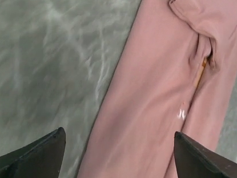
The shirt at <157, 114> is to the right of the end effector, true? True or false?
True.
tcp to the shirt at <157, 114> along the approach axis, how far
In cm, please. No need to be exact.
The shirt at <157, 114>: 10 cm.
